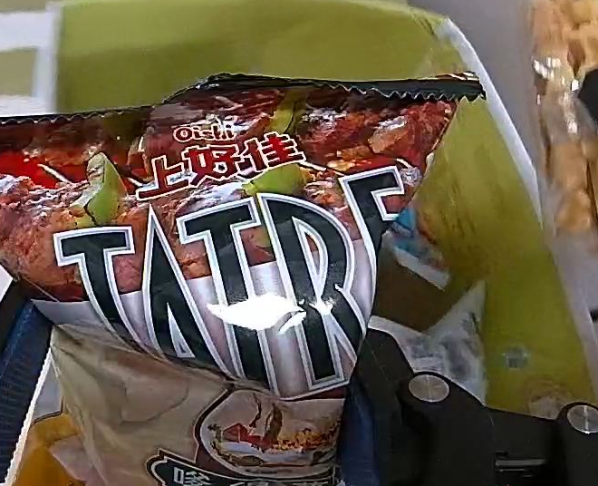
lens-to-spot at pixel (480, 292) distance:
32.5 cm
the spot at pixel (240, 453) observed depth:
9.9 cm
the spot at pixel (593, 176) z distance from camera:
12.3 cm
